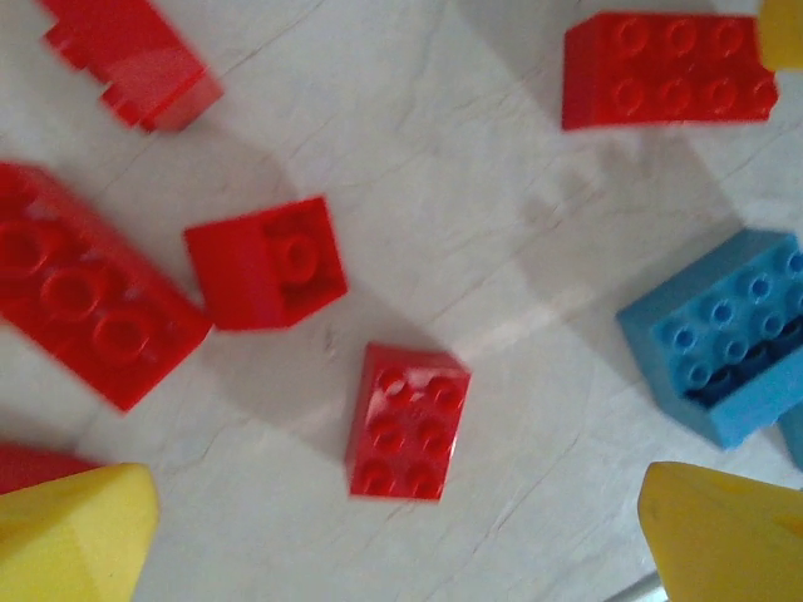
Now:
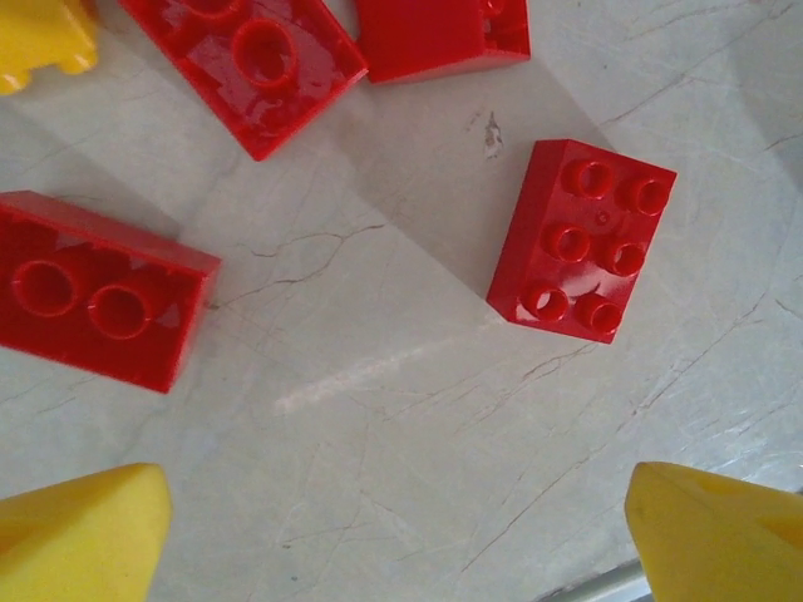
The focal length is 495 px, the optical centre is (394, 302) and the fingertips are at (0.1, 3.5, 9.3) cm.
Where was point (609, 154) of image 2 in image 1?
[419, 360]
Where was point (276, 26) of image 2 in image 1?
[128, 320]
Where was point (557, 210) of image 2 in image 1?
[378, 409]
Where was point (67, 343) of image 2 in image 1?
out of view
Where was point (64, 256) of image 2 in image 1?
out of view
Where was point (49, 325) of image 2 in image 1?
out of view
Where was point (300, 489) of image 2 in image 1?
out of view
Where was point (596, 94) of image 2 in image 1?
[414, 301]
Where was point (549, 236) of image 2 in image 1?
[374, 430]
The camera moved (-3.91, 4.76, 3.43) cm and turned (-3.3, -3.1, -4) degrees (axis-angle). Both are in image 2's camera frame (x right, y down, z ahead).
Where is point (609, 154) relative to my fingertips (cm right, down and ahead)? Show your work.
Match in image 1: (419, 360)
Lens distortion: small
With the camera's turn undone = (419, 360) rotated by (3.3, 3.1, 4) degrees = (443, 334)
Parallax in y = 334 - 154 = 180 px
Pixels from centre = 334 - 302 = 32 px
Depth = (focal length × move down - pixels from centre × move ahead) / parallax = (495 × 4.76 - 32 × 3.43) / 180 = (2356.2 - 109.76) / 180 = 2246.44 / 180 = 12.5 cm
Right of the camera = (x - centre x) × depth / focal length = (609 - 394) × 12.5 / 495 = 5.4 cm
Down from the camera = (y - centre y) × depth / focal length = (154 - 302) × 12.5 / 495 = -3.7 cm
Offset = (right, down, depth) - fingertips = (5.4, -3.7, 12.5) - (0.1, 3.5, 9.3) = (5.3, -7.2, 3.2) cm
If I closed now, would that point be between the fingertips? no
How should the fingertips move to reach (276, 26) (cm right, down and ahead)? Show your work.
Match in image 1: (128, 320)
Lens distortion: small
With the camera's turn undone = (128, 320) rotated by (3.3, 3.1, 4) degrees = (162, 274)
Parallax in y = 274 - 26 = 248 px
Pixels from centre = 274 - 302 = -28 px
Depth = (focal length × move down - pixels from centre × move ahead) / parallax = (495 × 4.76 - (-28) × 3.43) / 248 = (2356.2 - (-96.04)) / 248 = 2452.24 / 248 = 9.9 cm
Right of the camera = (x - centre x) × depth / focal length = (276 - 394) × 9.9 / 495 = -2.4 cm
Down from the camera = (y - centre y) × depth / focal length = (26 - 302) × 9.9 / 495 = -5.5 cm
Offset = (right, down, depth) - fingertips = (-2.4, -5.5, 9.9) - (0.1, 3.5, 9.3) = (-2.5, -9.0, 0.6) cm
If I closed now, would that point be between the fingertips? no
